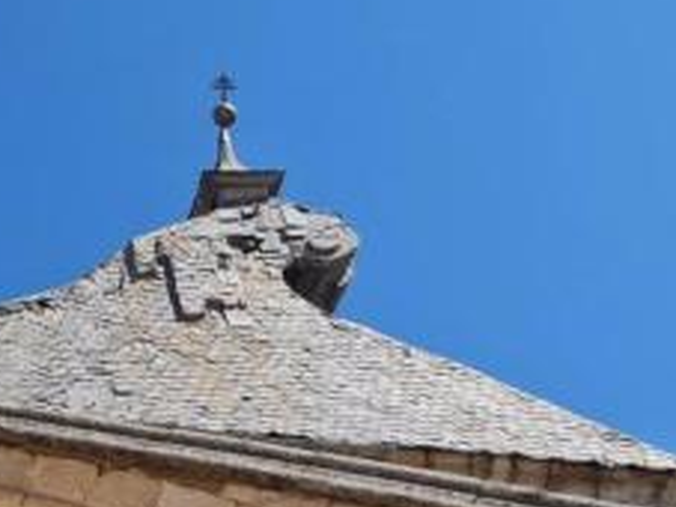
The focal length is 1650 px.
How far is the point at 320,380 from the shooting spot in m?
10.7

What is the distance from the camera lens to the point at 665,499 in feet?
31.3

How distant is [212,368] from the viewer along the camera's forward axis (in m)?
10.7

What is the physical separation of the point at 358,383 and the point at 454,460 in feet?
5.53

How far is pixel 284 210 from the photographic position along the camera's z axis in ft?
48.8

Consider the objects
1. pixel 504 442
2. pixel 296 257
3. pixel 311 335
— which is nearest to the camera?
pixel 504 442

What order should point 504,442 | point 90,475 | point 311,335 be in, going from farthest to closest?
point 311,335, point 504,442, point 90,475

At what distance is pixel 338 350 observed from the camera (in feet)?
37.9

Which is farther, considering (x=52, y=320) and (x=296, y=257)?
(x=296, y=257)

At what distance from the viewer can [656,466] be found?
9.84 metres

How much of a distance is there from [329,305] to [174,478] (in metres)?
10.0

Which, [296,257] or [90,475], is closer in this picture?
[90,475]

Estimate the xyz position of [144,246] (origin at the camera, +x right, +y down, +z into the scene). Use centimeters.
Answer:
(-155, -6, 1315)

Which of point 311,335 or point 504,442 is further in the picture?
point 311,335

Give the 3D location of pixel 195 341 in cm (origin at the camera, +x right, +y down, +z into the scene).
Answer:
(-98, 60, 1129)

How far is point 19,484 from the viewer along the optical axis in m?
4.11

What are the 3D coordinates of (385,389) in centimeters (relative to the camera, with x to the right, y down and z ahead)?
(31, 89, 1082)

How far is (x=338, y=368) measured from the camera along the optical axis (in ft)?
36.3

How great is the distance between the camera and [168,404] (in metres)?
9.79

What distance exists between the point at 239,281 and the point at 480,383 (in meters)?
2.16

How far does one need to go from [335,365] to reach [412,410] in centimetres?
92

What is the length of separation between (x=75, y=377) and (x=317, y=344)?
212 centimetres

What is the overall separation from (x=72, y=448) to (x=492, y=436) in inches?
246
